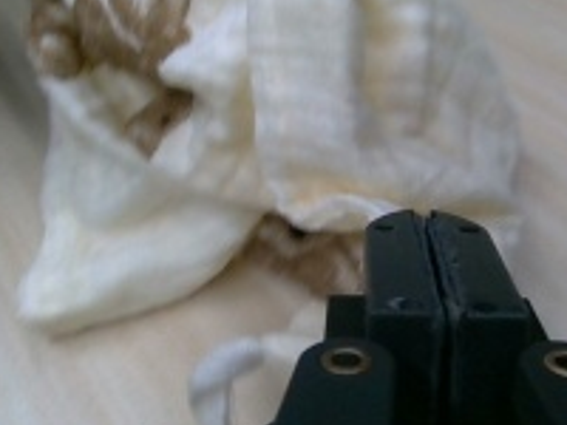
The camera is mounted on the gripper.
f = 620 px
(1) Answer this for the image: the surface at <171, 208> closer to the camera than the surface at <369, 75>? (Y/N)
Solution: N
(2) What is the distance between the camera and the surface at <296, 72>?
Solution: 5.0 inches
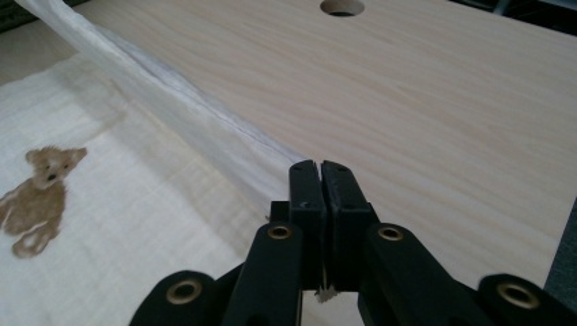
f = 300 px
(3) Answer this for the image: the surface at <557, 102> closer to the camera than the surface at <153, 309>? (Y/N)
Solution: N
(4) What is the distance between the camera and the surface at <365, 19>?
Solution: 12.2 inches
